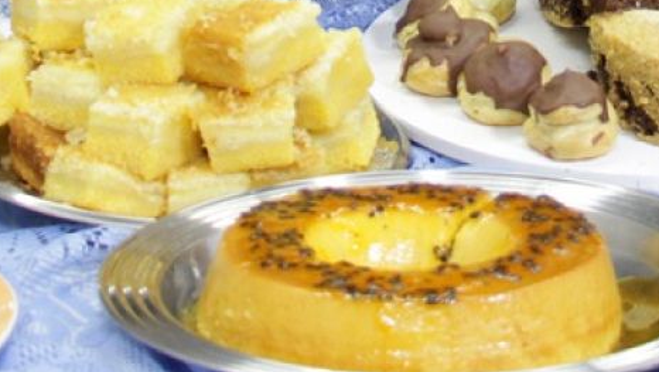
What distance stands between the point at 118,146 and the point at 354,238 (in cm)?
26

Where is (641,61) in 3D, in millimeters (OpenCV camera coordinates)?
(271, -108, 1408)

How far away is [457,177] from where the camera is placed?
118 centimetres

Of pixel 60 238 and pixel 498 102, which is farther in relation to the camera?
pixel 498 102

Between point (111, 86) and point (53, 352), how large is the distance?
0.91ft

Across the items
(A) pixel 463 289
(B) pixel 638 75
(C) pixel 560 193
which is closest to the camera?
(A) pixel 463 289

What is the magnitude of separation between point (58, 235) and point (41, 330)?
0.53 ft

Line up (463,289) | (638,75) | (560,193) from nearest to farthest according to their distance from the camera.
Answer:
(463,289) < (560,193) < (638,75)

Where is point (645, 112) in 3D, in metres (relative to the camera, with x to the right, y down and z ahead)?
(0.28, -0.06, 1.41)

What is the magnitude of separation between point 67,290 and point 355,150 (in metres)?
0.27

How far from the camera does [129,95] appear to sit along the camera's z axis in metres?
1.24

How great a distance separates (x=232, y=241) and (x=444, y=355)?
0.17 m

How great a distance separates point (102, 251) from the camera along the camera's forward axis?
3.92 feet

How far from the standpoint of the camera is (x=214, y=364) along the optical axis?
0.93 metres

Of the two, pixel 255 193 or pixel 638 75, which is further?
pixel 638 75

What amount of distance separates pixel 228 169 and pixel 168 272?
18 cm

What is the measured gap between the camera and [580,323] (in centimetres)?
96

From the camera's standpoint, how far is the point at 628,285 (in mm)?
1083

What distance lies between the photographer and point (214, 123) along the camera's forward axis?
1217 mm

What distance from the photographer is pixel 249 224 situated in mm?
1052

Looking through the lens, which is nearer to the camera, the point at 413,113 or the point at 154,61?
the point at 154,61

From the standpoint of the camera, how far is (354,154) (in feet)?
4.20

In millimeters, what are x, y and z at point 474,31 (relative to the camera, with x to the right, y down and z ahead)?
(136, -145, 1531)
